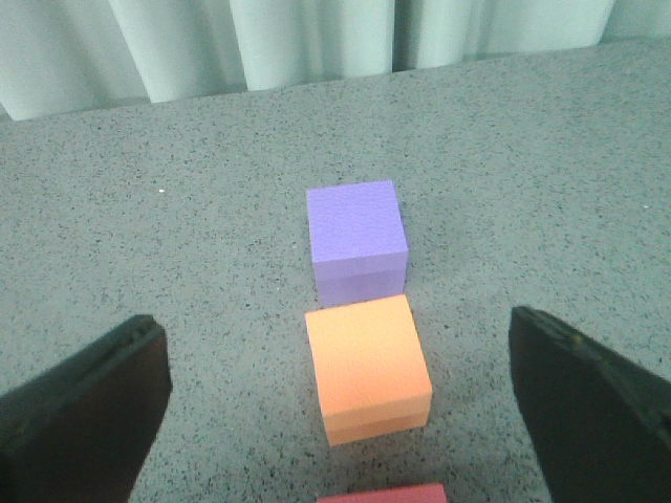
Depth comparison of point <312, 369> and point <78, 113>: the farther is point <78, 113>.
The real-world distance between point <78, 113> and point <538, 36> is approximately 18.1 inches.
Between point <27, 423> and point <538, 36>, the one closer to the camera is point <27, 423>.
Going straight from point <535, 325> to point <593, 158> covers 15.6 inches.
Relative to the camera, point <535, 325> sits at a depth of 3.8 inches.
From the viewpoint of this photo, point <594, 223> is 15.8 inches away.
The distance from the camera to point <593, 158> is 17.3 inches.
